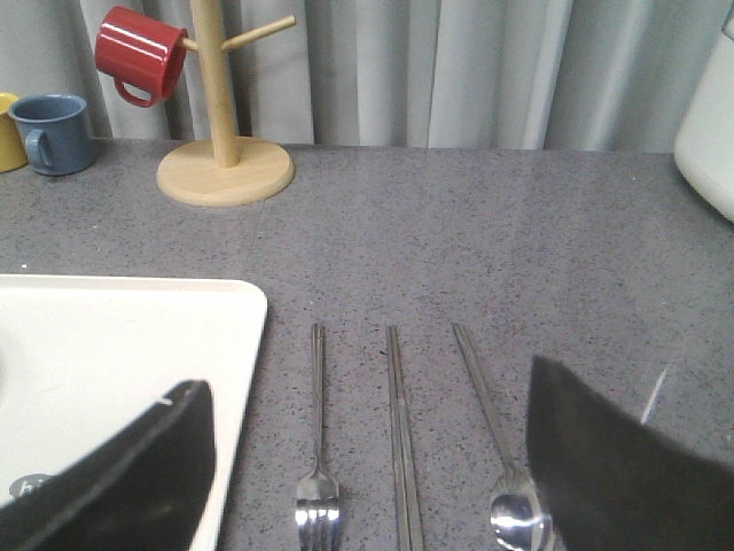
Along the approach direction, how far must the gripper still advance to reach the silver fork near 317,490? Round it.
approximately 17cm
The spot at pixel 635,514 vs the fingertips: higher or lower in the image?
lower
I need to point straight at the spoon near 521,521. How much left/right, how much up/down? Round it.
right by 9cm, down by 18cm
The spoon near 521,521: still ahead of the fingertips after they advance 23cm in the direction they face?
no
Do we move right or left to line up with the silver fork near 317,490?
left
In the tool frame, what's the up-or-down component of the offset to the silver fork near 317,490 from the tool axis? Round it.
down by 17cm
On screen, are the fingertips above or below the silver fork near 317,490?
above
